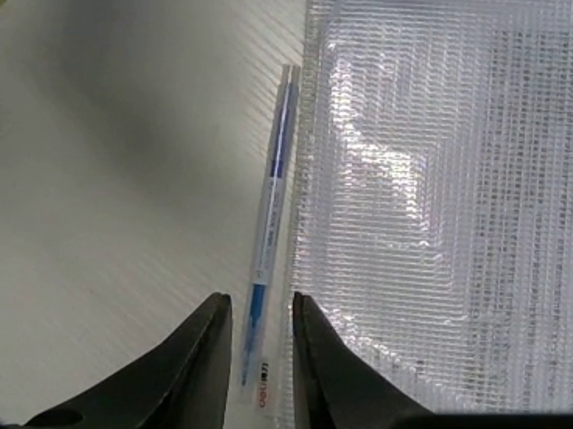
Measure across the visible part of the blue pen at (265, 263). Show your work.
Real size: about 15.5 cm
Edges: (251, 400), (286, 65)
Apparent size = sqrt((286 - 251)^2 + (400 - 65)^2) = 337 px
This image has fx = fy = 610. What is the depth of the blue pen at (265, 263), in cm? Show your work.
Depth = focal length * real size / apparent size = 610 * 15.5 / 337 = 28.1 cm
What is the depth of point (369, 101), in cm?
27.7
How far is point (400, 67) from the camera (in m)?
0.276
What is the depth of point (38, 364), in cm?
28.8
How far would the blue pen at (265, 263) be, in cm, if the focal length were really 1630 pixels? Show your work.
Depth = focal length * real size / apparent size = 1630 * 15.5 / 337 = 75.0 cm
